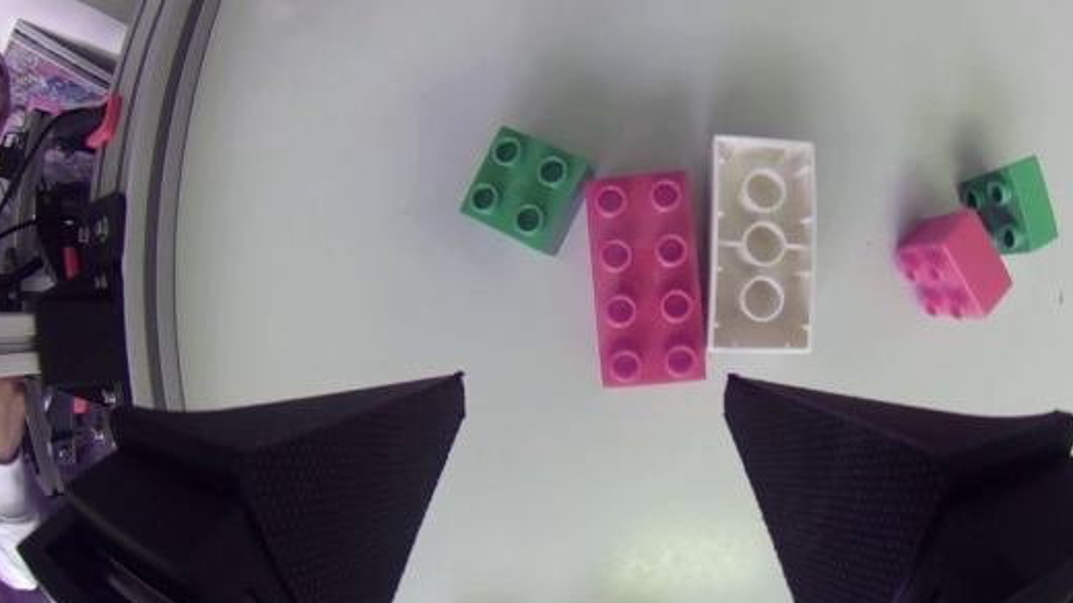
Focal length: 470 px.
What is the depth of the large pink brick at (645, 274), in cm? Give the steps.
True size ≈ 6.2 cm
Endpoints: (636, 175), (655, 383)
Size in pixels = √((655 - 636)² + (383 - 175)²) = 209 px
Depth = focal length × true size / size in pixels = 470 × 6.2 / 209 = 13.9 cm
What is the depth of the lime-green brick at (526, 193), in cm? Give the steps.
True size ≈ 3.1 cm
Endpoints: (506, 234), (550, 145)
Size in pixels = √((550 - 506)² + (234 - 145)²) = 99 px
Depth = focal length × true size / size in pixels = 470 × 3.1 / 99 = 14.7 cm
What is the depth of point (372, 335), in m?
0.166
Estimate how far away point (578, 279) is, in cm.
15.8
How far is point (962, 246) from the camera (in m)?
0.114
